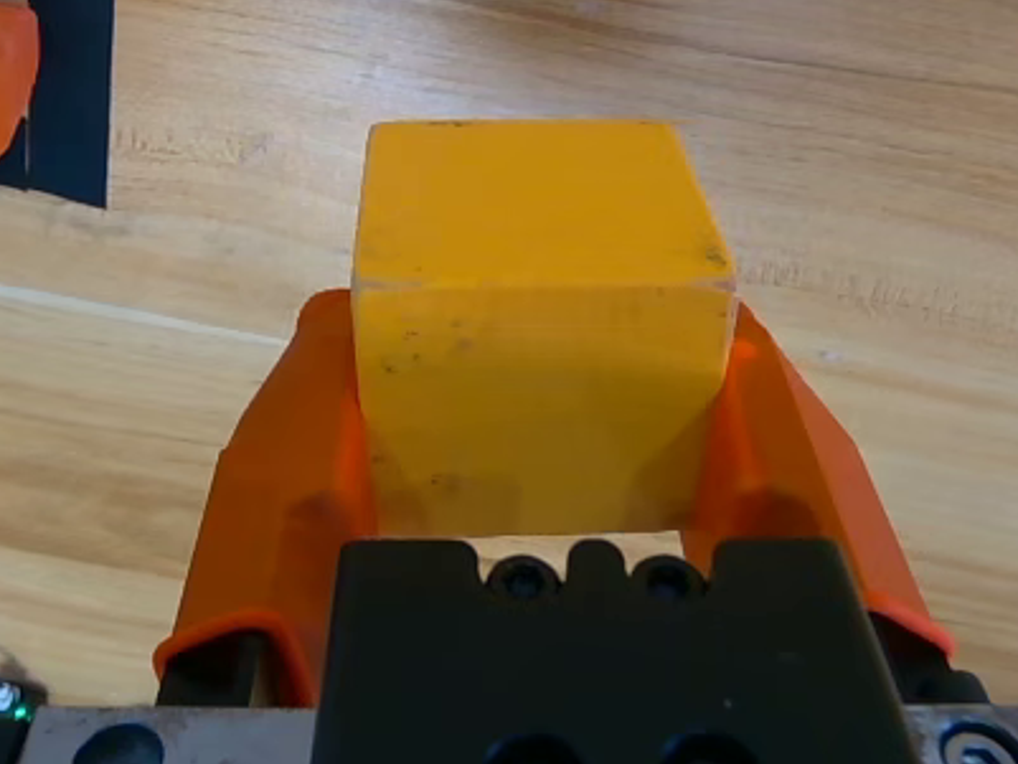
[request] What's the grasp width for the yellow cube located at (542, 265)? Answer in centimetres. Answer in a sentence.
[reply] The estimated width of the yellow cube located at (542, 265) is 4.4 centimetres.
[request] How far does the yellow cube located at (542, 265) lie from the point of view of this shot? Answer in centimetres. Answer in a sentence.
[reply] The distance between the lens and the yellow cube located at (542, 265) is 11.3 centimetres.
